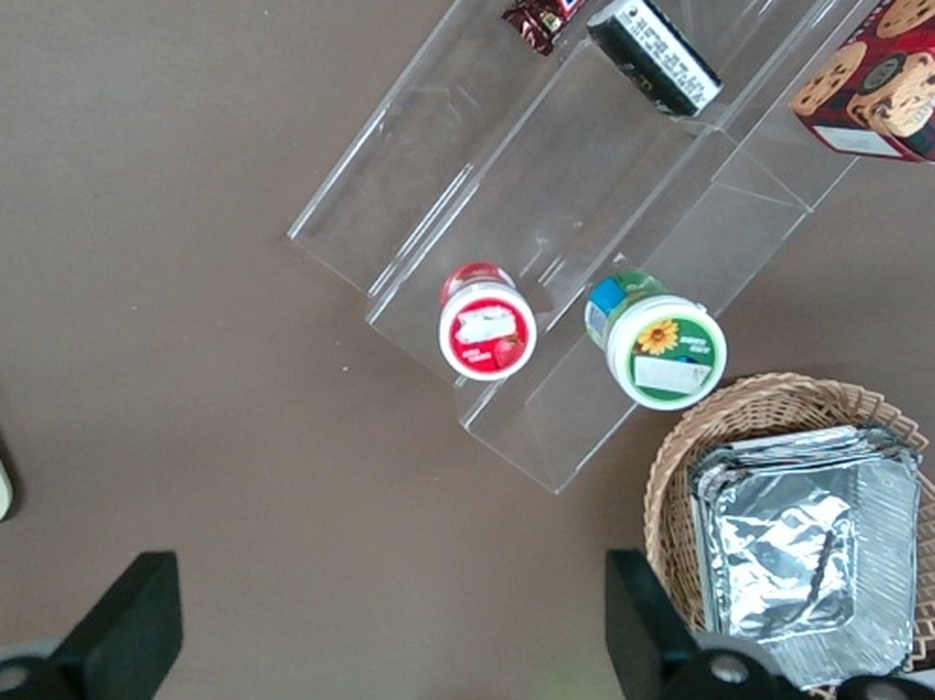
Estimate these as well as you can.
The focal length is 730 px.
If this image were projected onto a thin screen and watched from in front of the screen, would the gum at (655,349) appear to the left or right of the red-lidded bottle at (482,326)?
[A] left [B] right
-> B
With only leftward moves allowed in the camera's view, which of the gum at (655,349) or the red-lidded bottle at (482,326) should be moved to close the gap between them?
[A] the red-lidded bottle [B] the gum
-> B
